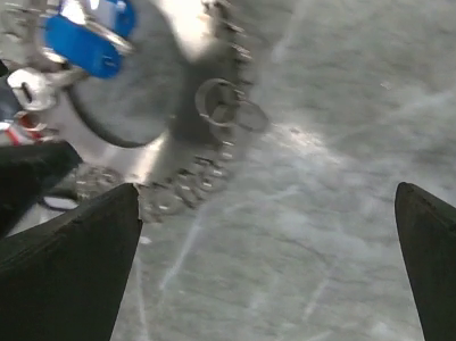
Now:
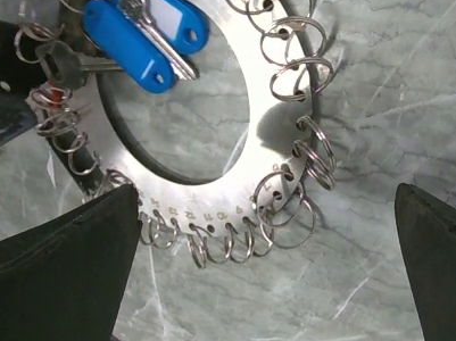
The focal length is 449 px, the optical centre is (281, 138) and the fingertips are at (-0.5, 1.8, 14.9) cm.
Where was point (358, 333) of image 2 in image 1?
[324, 331]
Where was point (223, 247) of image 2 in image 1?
[205, 273]
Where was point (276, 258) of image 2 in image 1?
[252, 275]
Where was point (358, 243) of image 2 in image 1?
[316, 250]
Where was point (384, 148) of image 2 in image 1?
[327, 169]
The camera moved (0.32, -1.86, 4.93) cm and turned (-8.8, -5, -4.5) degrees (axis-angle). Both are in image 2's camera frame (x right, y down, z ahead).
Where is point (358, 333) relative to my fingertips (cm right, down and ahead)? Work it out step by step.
Match in image 1: (324, 331)
Lens distortion: small
Without the rotation = (324, 331) rotated by (8.8, 5, 4.5) degrees = (349, 259)
Shift in y = 259 - 333 = -74 px
Pixels from centre = 259 - 138 = 121 px
Depth = (focal length · move down - pixels from centre · move ahead) / shift = (449 · (-1.86) - 121 · 4.93) / (-74) = (-835.14 - 596.53) / (-74) = -1431.67 / (-74) = 19.3 cm
Right of the camera = (x - centre x) · depth / focal length = (358 - 281) · 19.3 / 449 = 3.3 cm
Down from the camera = (y - centre y) · depth / focal length = (333 - 138) · 19.3 / 449 = 8.4 cm
Offset = (right, down, depth) - fingertips = (3.3, 8.4, 19.3) - (-0.5, 1.8, 14.9) = (3.8, 6.6, 4.4) cm
Between the fingers? no
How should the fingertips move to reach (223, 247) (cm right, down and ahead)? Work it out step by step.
Match in image 1: (205, 273)
Lens distortion: small
Without the rotation = (205, 273) rotated by (8.8, 5, 4.5) degrees = (239, 195)
Shift in y = 195 - 247 = -52 px
Pixels from centre = 195 - 138 = 57 px
Depth = (focal length · move down - pixels from centre · move ahead) / shift = (449 · (-1.86) - 57 · 4.93) / (-52) = (-835.14 - 281.01) / (-52) = -1116.15 / (-52) = 21.5 cm
Right of the camera = (x - centre x) · depth / focal length = (223 - 281) · 21.5 / 449 = -2.8 cm
Down from the camera = (y - centre y) · depth / focal length = (247 - 138) · 21.5 / 449 = 5.2 cm
Offset = (right, down, depth) - fingertips = (-2.8, 5.2, 21.5) - (-0.5, 1.8, 14.9) = (-2.3, 3.4, 6.6) cm
Between the fingers? no
